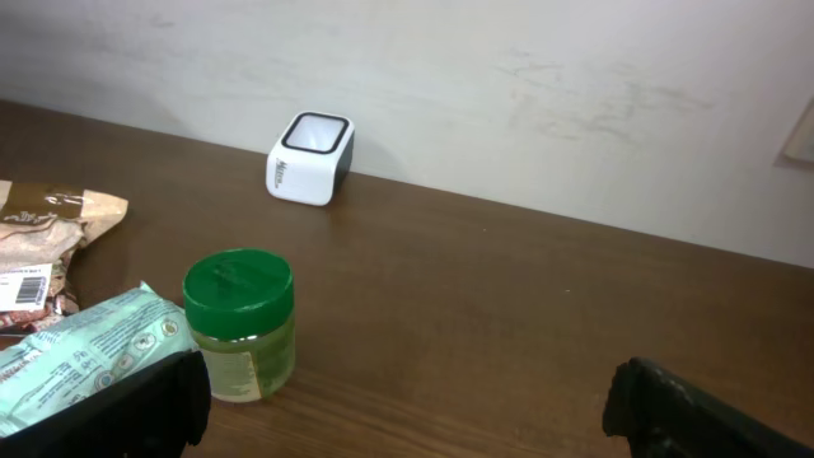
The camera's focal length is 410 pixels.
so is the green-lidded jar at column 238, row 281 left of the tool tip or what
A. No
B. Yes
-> B
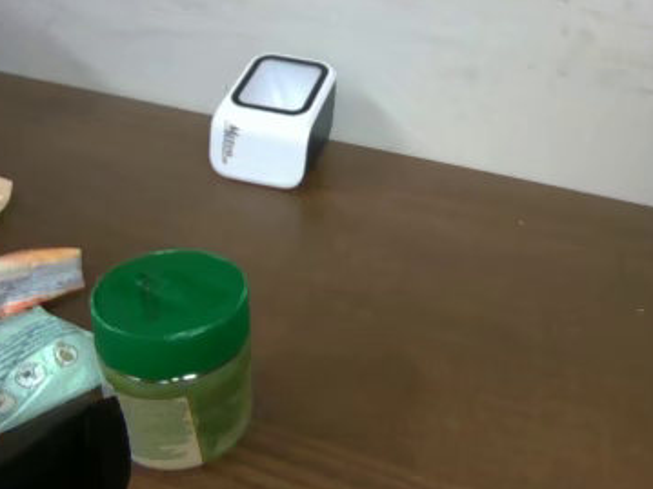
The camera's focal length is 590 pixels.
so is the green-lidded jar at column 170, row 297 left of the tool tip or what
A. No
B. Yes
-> B
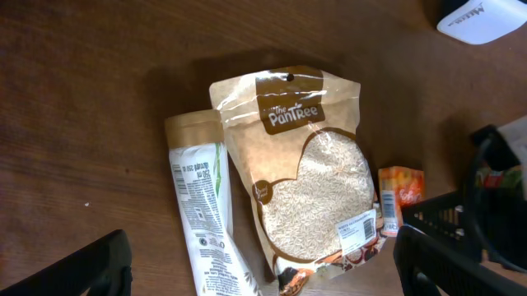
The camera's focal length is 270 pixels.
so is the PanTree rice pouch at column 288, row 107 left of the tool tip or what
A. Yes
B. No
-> B
